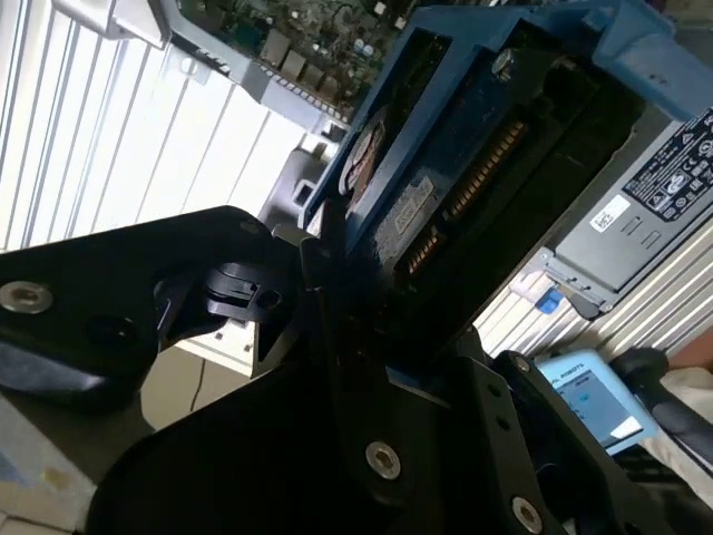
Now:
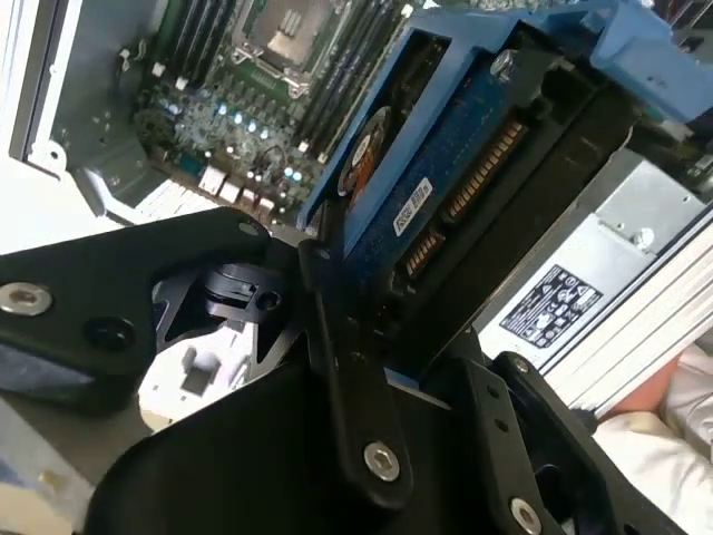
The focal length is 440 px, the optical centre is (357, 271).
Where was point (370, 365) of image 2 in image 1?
on the gripper
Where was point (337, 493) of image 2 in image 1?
on the gripper
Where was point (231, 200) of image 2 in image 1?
[295, 73]
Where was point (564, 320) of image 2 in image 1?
[701, 182]
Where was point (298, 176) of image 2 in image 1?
[369, 50]
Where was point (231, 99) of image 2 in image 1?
out of view
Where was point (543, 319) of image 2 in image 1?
[675, 181]
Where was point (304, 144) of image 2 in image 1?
[381, 4]
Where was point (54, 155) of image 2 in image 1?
out of view
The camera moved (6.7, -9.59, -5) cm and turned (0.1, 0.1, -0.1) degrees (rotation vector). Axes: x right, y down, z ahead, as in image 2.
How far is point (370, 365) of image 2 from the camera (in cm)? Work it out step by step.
In image 1: it moves with the camera, so can't triangulate
Depth: about 8.1 cm
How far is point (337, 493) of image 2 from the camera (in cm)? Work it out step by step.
In image 1: it moves with the camera, so can't triangulate
Depth: about 5.9 cm
